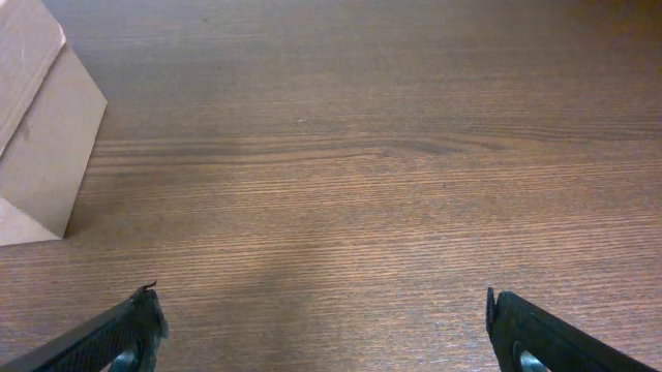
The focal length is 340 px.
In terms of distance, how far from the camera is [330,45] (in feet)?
1.150

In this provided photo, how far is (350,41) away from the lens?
35.6 cm

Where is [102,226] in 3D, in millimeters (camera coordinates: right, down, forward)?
(-151, 28, 223)

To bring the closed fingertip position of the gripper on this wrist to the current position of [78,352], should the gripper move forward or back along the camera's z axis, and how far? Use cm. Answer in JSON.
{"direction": "back", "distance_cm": 3.1}

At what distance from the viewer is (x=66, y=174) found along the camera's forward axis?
226 millimetres

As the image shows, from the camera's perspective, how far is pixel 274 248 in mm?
217

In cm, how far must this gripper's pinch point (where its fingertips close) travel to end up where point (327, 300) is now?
10.9

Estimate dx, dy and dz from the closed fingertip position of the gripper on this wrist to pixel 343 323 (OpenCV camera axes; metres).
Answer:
(0.009, 0.045, 0.096)

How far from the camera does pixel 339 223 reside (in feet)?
0.749

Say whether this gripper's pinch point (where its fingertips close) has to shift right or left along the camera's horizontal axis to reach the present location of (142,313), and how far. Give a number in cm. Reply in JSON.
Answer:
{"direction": "left", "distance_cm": 4.7}

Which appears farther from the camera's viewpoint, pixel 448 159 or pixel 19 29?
pixel 448 159

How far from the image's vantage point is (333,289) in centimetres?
20.2

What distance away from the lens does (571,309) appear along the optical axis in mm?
198

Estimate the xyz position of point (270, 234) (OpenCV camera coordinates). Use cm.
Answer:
(-3.8, 3.3, 22.2)

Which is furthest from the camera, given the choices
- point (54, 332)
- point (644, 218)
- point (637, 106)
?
point (637, 106)

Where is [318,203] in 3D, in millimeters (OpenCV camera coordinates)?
(-7, 13, 237)

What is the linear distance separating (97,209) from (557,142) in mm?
357

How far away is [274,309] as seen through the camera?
0.195 meters

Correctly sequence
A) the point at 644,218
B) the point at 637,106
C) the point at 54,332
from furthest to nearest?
the point at 637,106 → the point at 644,218 → the point at 54,332

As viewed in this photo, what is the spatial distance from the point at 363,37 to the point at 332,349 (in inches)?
12.14

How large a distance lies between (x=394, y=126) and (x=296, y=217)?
0.389 ft

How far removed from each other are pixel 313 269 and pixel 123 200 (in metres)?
0.144

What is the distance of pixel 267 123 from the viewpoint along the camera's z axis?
0.925 feet

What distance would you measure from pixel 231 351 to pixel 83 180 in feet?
0.558

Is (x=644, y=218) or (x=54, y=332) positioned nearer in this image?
(x=54, y=332)

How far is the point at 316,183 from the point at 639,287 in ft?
0.711

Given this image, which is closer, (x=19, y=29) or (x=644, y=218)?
(x=19, y=29)
